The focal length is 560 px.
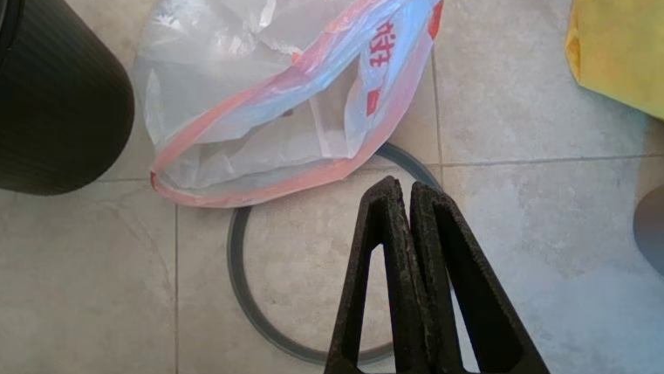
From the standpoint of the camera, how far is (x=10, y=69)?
0.441m

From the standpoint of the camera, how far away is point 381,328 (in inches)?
23.91

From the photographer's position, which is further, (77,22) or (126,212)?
(126,212)

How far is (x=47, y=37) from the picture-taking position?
0.477 meters

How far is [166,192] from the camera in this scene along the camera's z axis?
1.919ft

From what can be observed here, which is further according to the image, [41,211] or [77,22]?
[41,211]

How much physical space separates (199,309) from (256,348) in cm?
8.0

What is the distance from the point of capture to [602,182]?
61.9 centimetres

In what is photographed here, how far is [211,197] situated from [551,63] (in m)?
0.423

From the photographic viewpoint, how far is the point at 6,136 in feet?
1.585

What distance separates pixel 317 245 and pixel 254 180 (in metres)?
0.102

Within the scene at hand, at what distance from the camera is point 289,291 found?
0.630 m

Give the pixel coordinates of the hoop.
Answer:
[265,315]

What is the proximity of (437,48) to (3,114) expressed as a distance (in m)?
0.452

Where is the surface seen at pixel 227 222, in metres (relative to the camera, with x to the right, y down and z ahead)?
(-0.120, 0.042, 0.651)

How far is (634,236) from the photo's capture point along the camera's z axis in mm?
605

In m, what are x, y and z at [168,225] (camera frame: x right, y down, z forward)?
(-0.188, 0.046, 0.656)
